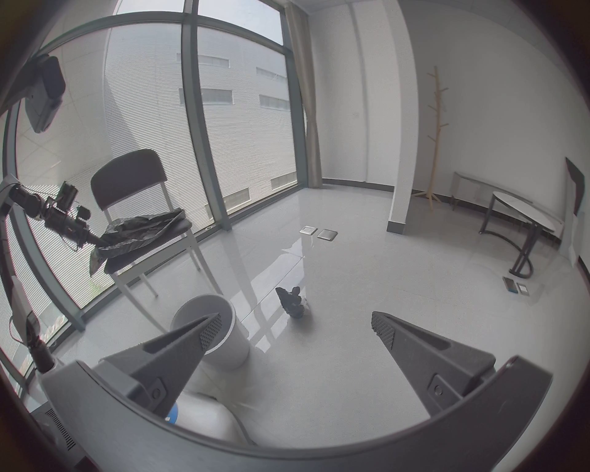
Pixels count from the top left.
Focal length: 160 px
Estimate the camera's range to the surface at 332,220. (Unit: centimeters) 141.6 centimeters
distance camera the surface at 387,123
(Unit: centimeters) 163.5 centimeters
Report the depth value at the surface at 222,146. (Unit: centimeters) 129.7 centimeters
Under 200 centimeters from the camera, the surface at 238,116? Yep
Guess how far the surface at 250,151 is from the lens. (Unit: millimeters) 1585 millimeters
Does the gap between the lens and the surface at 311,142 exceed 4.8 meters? Nope
